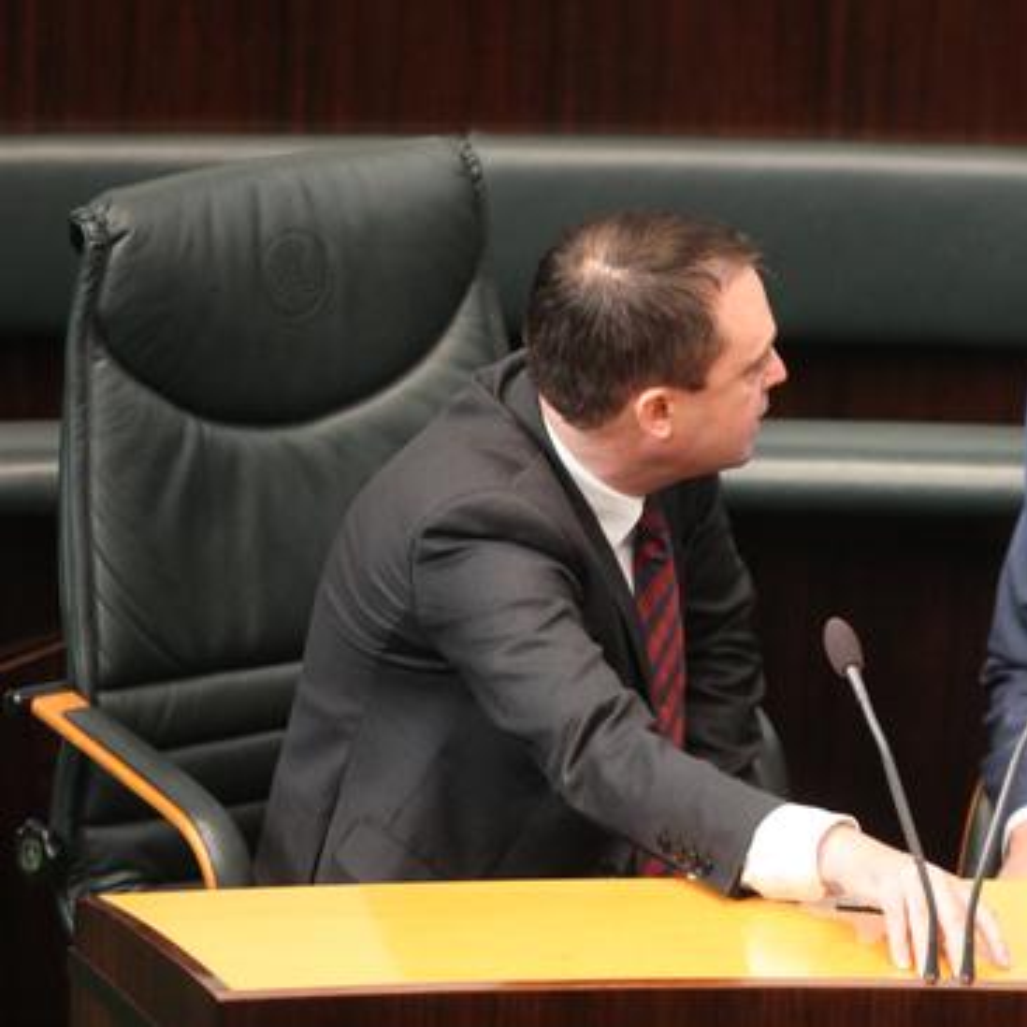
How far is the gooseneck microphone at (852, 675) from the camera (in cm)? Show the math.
Edge pixels: (829, 617), (938, 975)
Actual span across the line of sight ≈ 29.3 cm
Span in the image = √((938 − 829)² + (975 − 617)²) = 374 px
Focal length ≈ 8290 px
Distance = focal length × actual span / span in the image = 8290 × 29.3 / 374 = 649.5 cm
